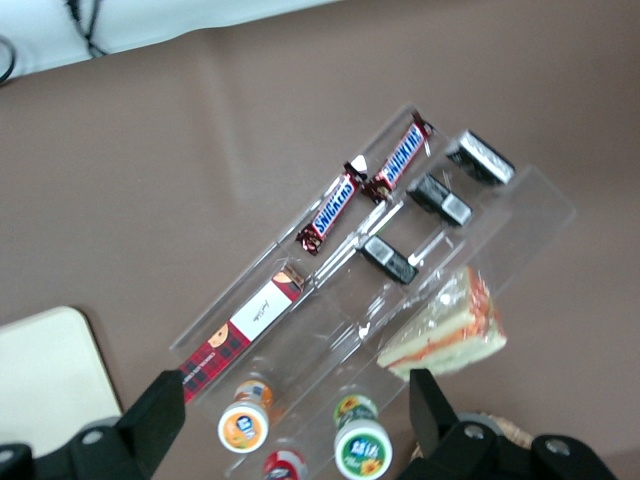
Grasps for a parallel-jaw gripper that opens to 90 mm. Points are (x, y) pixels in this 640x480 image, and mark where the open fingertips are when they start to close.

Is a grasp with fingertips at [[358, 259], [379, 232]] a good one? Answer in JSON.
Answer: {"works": true}

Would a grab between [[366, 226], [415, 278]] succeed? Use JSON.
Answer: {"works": false, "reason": "blocked"}

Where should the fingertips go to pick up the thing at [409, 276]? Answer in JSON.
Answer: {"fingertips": [[371, 274], [397, 242]]}

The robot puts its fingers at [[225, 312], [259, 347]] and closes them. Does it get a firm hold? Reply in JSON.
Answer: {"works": true}

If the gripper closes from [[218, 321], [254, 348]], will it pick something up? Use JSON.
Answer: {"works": true}

